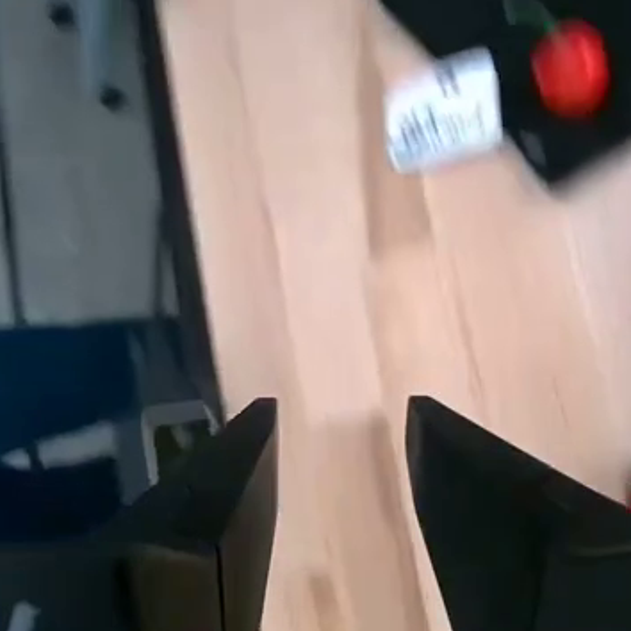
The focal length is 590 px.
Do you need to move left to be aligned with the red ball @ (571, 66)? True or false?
false
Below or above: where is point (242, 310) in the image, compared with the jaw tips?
In the image, point (242, 310) is above the jaw tips.
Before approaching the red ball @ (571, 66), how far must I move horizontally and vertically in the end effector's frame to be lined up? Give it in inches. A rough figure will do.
Shift 3 in right and 3 in up.
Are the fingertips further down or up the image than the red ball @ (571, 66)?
The fingertips are further down in the image.
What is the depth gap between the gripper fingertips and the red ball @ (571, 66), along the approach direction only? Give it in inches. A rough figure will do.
The red ball @ (571, 66) is 5 in ahead.
